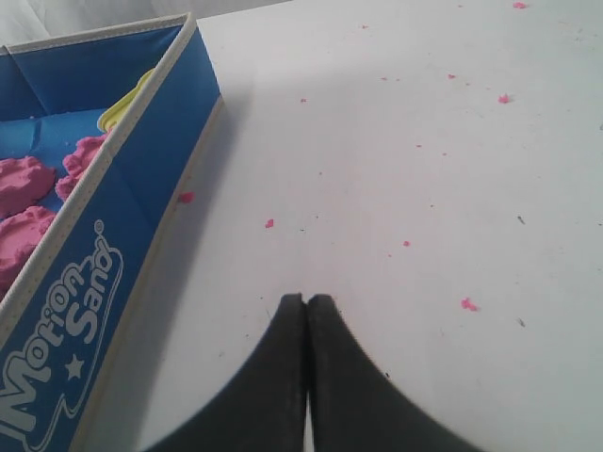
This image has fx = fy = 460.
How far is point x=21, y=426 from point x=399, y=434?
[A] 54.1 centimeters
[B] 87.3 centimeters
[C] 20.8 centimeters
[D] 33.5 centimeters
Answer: C
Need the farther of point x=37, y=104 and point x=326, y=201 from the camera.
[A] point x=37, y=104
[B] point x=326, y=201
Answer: A
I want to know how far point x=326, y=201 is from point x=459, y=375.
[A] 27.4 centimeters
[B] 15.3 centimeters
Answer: B
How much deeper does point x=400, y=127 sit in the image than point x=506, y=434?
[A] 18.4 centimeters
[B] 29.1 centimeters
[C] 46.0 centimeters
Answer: A
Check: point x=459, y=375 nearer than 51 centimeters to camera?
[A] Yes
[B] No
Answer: A
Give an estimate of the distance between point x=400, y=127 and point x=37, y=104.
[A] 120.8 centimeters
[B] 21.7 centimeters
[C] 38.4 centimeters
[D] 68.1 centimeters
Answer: C
